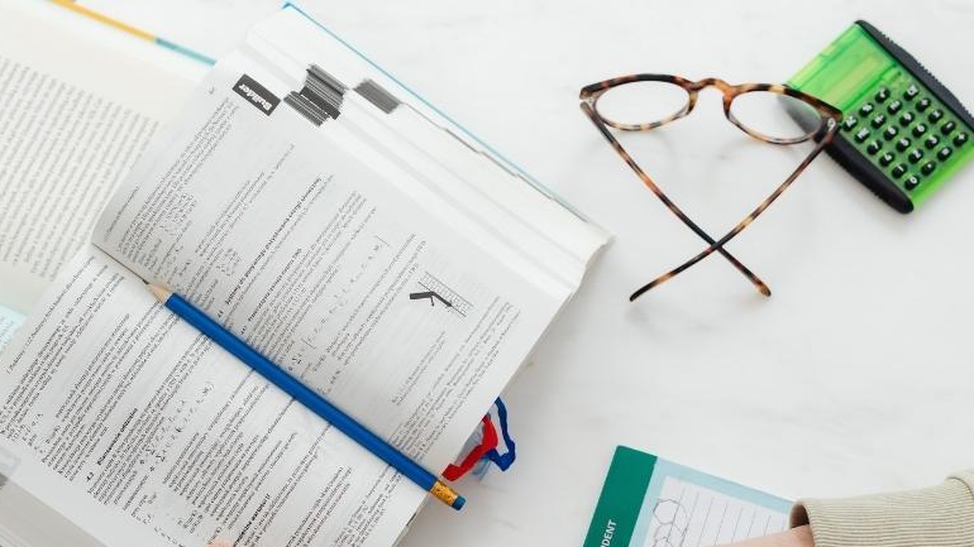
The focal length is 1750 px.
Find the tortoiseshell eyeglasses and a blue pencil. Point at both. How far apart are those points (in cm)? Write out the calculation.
Tortoiseshell eyeglasses: at (741, 113), depth ≈ 92.4 cm
Blue pencil: at (308, 397), depth ≈ 87.0 cm
Difference across the image ≈ 27.1 cm
Depth difference = 92.4 − 87.0 = 5.4 cm
Straight-line distance = √(difference across the image² + depth difference²) = √(27.1² + 5.4²) = 27.6 cm
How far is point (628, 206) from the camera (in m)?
0.918
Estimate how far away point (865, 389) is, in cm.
89.8
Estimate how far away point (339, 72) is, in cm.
89.0
